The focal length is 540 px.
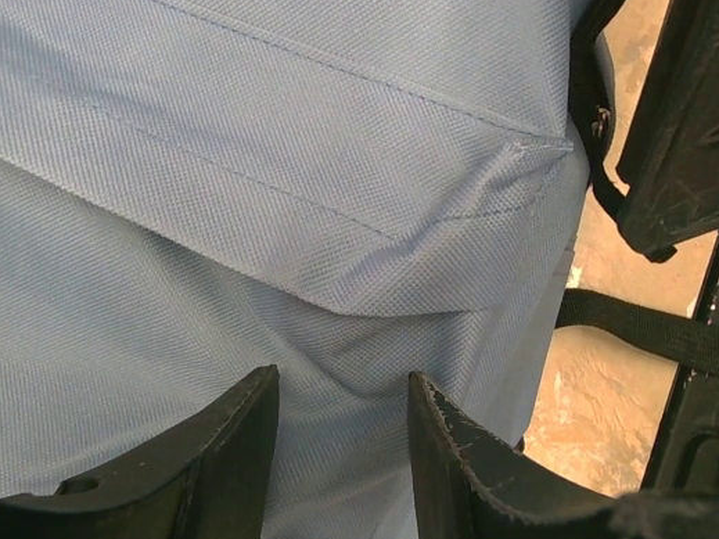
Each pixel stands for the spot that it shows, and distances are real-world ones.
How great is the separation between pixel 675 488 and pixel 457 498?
0.908 ft

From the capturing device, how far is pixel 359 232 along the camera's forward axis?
0.138 m

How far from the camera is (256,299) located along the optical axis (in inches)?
5.63

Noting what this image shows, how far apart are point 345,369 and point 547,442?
192mm

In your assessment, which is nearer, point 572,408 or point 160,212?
point 160,212

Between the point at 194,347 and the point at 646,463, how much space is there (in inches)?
10.33

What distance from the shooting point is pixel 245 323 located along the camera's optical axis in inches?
5.75

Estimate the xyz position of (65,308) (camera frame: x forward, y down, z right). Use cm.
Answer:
(14.7, 1.1, -8.0)

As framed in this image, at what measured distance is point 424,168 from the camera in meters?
0.142

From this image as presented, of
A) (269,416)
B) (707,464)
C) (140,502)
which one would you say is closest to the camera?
(140,502)

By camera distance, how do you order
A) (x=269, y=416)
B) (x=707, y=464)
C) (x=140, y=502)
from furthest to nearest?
(x=707, y=464)
(x=269, y=416)
(x=140, y=502)

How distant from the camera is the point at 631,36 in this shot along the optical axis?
29.3cm

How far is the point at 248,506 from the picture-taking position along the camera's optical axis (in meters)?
0.108

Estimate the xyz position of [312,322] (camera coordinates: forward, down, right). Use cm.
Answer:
(14.1, 1.4, -1.2)

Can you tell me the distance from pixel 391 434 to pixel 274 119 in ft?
0.311

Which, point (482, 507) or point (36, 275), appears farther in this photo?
point (36, 275)

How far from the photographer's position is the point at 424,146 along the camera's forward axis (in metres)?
0.143

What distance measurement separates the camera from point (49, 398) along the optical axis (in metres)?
0.147

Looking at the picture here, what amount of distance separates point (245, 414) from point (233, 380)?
0.132ft

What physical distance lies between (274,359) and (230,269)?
2.8 centimetres

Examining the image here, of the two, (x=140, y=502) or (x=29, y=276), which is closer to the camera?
(x=140, y=502)

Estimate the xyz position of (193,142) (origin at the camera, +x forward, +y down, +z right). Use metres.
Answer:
(0.143, -0.033, -0.043)

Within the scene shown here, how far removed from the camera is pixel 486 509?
0.064 meters
